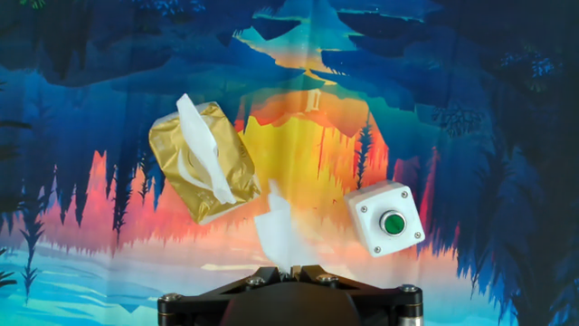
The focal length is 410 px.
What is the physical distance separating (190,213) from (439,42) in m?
0.402

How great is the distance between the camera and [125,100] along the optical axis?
52.0 cm

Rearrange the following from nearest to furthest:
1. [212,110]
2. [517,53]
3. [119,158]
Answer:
[212,110]
[119,158]
[517,53]

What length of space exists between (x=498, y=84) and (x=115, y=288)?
58.4cm

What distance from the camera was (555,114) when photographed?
0.573 meters

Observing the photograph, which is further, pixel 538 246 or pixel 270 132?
pixel 538 246

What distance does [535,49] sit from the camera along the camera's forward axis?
563 mm

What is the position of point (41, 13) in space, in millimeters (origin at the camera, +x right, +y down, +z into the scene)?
(-310, -191, 502)

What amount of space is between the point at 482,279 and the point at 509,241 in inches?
2.61

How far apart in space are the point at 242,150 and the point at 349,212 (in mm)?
164

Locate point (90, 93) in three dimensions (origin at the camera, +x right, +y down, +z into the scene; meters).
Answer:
(-0.254, -0.094, 0.516)

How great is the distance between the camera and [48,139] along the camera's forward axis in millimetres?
516

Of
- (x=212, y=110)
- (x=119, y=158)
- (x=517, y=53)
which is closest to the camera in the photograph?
(x=212, y=110)

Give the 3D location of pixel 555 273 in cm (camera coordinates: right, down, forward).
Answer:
(38.3, 15.1, 59.5)

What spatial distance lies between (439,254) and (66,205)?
1.653ft

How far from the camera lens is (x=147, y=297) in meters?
0.546

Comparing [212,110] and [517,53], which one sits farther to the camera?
[517,53]

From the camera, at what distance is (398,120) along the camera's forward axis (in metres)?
0.554

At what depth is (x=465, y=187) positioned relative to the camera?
0.571 m

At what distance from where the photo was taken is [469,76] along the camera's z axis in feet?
1.829

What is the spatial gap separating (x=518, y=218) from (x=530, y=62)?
8.55 inches

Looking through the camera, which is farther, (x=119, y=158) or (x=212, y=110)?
(x=119, y=158)

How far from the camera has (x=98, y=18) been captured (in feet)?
1.668
